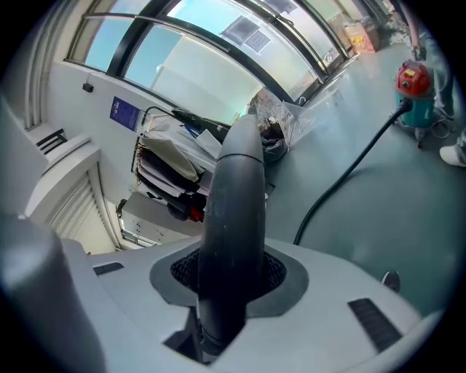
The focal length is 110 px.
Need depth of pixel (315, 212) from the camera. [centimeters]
72.4 cm
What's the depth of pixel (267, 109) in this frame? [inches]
57.0 in
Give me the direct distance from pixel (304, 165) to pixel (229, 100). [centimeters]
129.9 cm
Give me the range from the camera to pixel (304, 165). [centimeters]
100.2 cm
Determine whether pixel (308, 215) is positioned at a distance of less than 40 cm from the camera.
no
